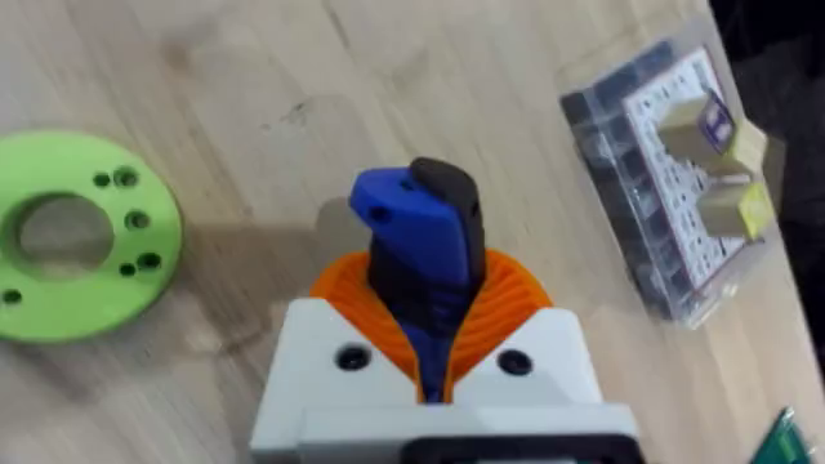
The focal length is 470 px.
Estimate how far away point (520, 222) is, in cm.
32.1
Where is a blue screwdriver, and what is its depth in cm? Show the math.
Pixel: (415, 239)
Edge pixels: (376, 292), (485, 266)
Apparent size = sqrt((485 - 376)**2 + (292 - 266)**2) = 112 px
Physical size ~ 4.1 cm
Distance from the camera = focal length * physical size / apparent size = 470 * 4.1 / 112 = 17.2 cm
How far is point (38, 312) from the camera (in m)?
0.170
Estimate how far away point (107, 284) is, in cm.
18.0
